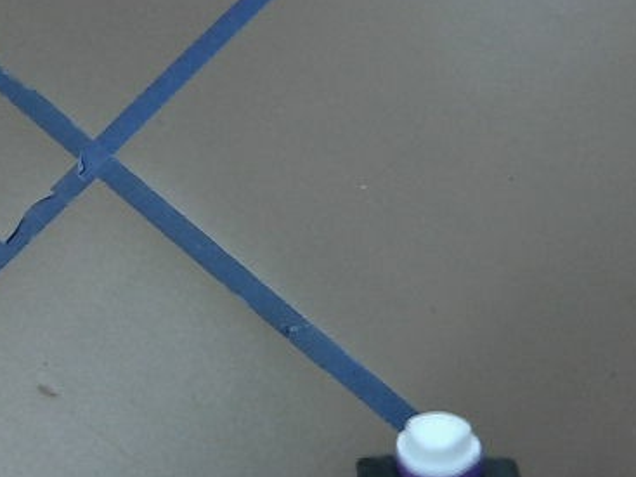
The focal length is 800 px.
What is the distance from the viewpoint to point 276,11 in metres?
0.335

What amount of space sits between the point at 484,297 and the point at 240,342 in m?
0.091

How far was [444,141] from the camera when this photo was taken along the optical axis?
0.315m

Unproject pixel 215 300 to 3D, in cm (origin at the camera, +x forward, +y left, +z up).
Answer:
(30.1, 3.8, -2.3)

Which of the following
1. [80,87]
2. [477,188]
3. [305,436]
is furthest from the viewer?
[80,87]

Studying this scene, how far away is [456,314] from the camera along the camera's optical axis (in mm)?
295

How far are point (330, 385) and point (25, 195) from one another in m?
0.139

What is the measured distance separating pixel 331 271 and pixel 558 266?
0.086m

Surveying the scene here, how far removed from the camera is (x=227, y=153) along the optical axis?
0.318 metres

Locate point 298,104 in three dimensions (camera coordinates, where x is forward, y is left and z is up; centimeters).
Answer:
(32.2, 0.8, 5.4)

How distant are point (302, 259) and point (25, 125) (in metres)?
0.124

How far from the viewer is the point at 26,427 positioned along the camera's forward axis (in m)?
0.292

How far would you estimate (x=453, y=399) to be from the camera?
28.6cm

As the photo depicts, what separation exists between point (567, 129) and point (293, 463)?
166 millimetres

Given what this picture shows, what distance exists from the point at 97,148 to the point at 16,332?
2.98 inches

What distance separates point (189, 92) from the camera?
32.6 centimetres

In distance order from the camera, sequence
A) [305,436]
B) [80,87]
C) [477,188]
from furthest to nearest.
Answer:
[80,87], [477,188], [305,436]

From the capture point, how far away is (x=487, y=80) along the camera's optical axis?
1.054ft

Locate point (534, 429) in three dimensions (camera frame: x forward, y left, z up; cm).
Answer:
(28.2, -7.7, -6.8)

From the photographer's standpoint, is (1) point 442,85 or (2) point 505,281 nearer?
(2) point 505,281

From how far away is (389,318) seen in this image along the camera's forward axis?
0.296 metres

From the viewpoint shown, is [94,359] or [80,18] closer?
[94,359]

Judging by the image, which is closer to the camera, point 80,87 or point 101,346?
point 101,346
